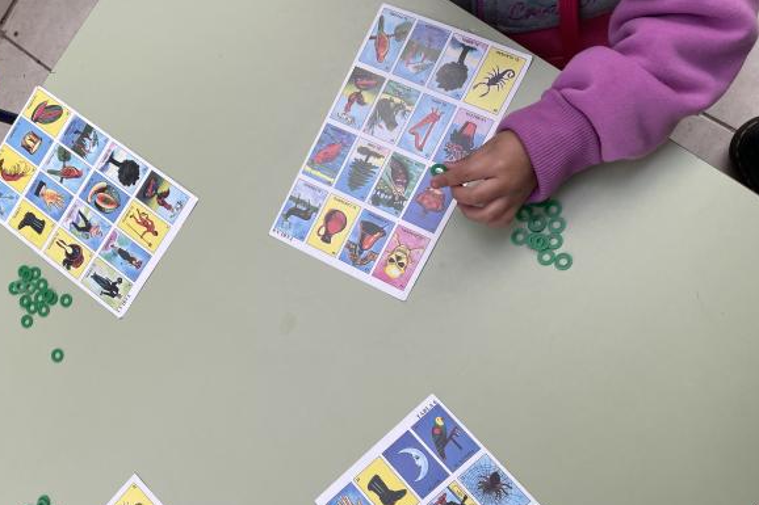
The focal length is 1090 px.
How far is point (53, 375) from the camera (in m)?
1.194
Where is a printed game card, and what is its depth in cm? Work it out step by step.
Position in the image: (395, 147)
Endpoints: (332, 265), (461, 32)
Apparent size = √((461 - 332)² + (265 - 32)²) = 266 px
True size ≈ 26.4 cm
Depth = focal length × true size / apparent size = 1090 × 26.4 / 266 = 108.2 cm
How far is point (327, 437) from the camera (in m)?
1.091
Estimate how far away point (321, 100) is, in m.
1.106
